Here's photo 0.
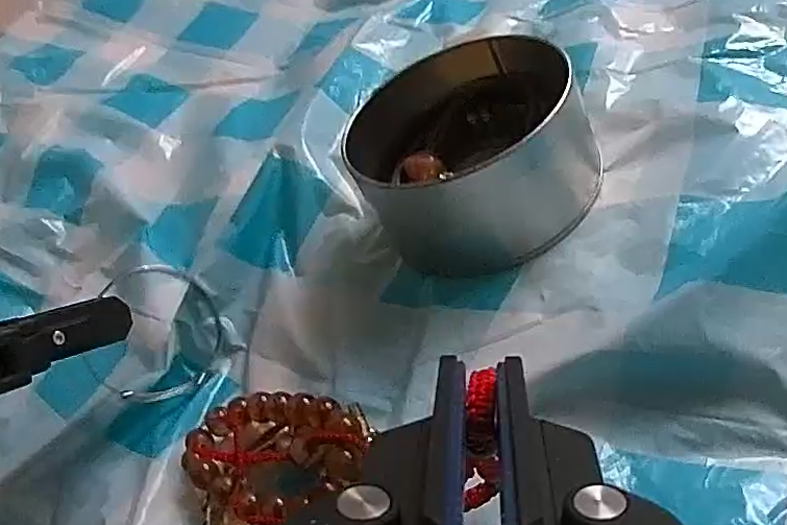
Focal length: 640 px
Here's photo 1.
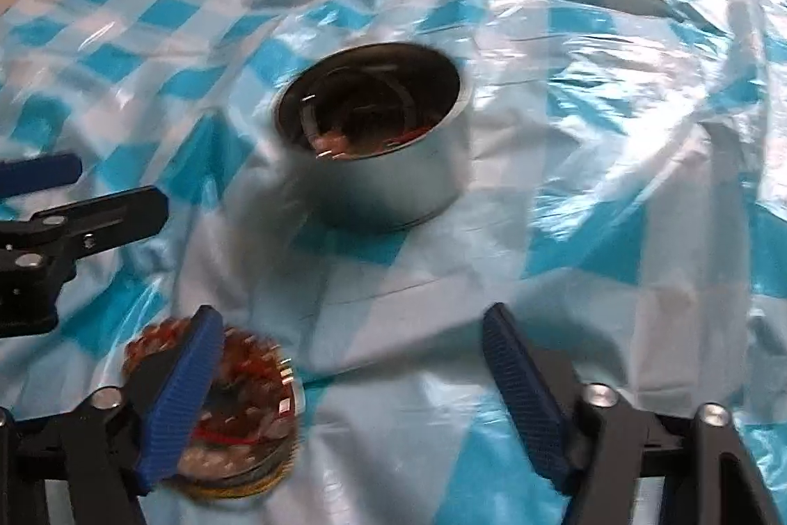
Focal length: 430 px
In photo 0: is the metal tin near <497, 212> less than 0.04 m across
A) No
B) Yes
A) No

